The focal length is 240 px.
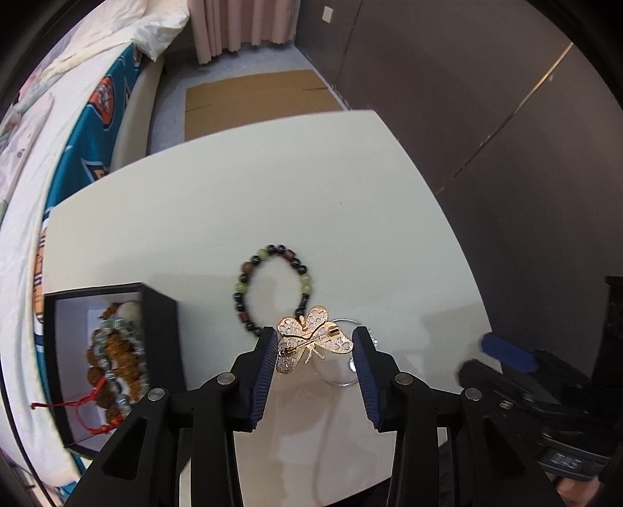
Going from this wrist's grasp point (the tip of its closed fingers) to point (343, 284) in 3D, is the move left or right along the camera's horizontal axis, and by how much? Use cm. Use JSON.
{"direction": "right", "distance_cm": 2.4}

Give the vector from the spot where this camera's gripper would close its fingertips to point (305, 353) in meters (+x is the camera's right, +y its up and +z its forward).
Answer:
(-0.004, -0.009, -0.008)

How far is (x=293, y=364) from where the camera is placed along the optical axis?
0.401 feet

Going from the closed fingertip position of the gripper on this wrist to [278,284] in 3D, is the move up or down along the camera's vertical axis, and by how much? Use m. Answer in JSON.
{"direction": "up", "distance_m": 0.024}

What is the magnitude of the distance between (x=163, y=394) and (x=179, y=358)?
97mm

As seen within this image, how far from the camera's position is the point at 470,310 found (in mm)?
192

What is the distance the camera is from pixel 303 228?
7.63 inches

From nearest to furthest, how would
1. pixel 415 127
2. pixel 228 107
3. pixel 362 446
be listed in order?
pixel 362 446 < pixel 415 127 < pixel 228 107

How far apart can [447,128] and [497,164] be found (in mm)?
182

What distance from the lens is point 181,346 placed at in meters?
0.15

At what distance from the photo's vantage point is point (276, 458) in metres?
0.14

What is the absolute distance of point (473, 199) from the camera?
0.50m

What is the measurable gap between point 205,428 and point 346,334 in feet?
0.44

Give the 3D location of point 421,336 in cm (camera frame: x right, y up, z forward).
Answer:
(9.0, -5.5, 18.0)

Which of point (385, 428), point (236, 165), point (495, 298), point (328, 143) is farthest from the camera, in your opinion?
point (495, 298)

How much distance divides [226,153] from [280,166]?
0.190 feet

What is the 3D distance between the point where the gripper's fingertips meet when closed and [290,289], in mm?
55

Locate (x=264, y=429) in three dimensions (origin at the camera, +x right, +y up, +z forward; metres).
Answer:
(-0.036, -0.116, 0.145)

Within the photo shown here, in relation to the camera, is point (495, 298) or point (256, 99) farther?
point (256, 99)

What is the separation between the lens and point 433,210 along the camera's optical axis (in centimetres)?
21.7

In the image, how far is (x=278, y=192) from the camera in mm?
200

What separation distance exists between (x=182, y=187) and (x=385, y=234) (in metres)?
0.19

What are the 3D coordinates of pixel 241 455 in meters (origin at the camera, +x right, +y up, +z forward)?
(-0.053, -0.138, 0.135)

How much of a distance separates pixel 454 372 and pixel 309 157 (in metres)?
0.24

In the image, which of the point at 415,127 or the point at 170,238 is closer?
the point at 170,238

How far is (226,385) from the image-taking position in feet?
0.24

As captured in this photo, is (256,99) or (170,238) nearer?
(170,238)
